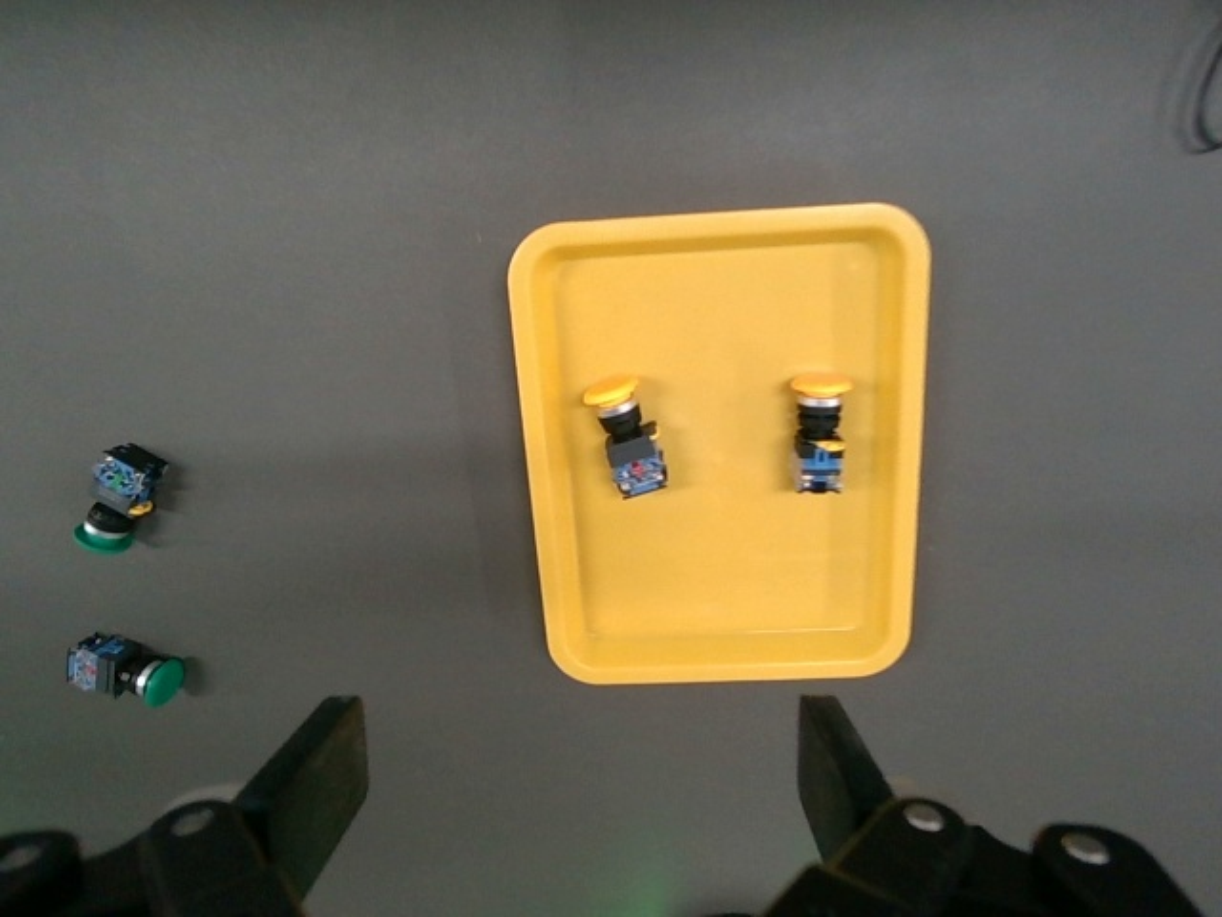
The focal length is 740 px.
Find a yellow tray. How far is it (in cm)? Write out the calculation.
Location: (715, 577)
Edge pixels: (716, 215), (736, 678)
Apparent size = sqrt((736 - 716)**2 + (678 - 215)**2) = 463 px
Physical size ~ 33.4 cm
Distance = focal length * physical size / apparent size = 740 * 33.4 / 463 = 53.4 cm
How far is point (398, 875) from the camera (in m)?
0.673
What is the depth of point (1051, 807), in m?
0.606
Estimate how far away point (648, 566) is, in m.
0.563
